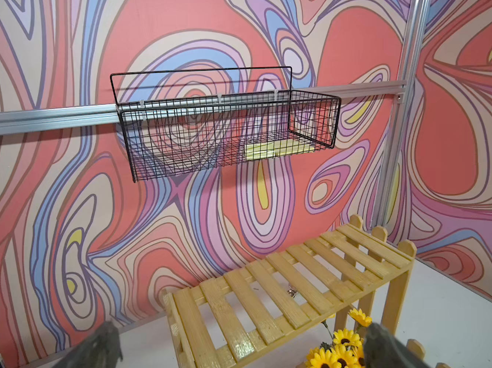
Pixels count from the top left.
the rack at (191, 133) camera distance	541 millimeters
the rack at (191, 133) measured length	500 millimeters
